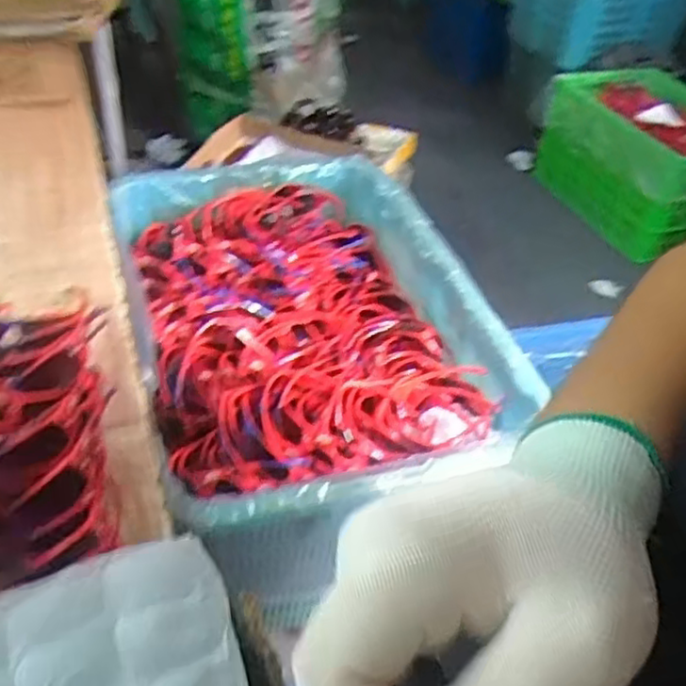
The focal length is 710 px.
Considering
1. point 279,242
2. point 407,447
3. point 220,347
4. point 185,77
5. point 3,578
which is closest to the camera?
point 3,578

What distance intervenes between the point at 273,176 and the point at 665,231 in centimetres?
194.5

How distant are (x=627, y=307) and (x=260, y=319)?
2.336ft

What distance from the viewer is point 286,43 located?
251.5 cm

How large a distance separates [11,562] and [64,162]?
0.77 meters

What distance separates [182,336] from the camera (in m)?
0.99

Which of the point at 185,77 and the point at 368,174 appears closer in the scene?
the point at 368,174

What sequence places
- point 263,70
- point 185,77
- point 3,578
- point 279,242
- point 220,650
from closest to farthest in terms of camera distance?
point 220,650 → point 3,578 → point 279,242 → point 185,77 → point 263,70

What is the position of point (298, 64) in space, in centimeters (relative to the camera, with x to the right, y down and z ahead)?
(-17.0, -105.9, 269.5)

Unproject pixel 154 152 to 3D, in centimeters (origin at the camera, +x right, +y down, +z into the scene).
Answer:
(-70.0, -70.7, 262.4)

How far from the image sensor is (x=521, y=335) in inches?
59.48

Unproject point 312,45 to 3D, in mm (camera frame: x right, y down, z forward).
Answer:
(-117, -1136, 2709)

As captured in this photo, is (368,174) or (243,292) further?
(368,174)

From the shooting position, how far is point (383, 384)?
880 millimetres

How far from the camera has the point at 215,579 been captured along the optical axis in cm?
44.1

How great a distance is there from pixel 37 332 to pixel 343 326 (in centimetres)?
46.1

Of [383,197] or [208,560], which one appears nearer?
[208,560]

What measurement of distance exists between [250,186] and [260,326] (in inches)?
12.23

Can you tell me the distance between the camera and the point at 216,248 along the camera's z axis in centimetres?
107.9

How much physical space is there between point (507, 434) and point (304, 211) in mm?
573

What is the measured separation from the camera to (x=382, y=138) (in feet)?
7.21

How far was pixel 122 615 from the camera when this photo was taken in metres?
0.41

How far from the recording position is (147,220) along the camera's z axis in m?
1.16
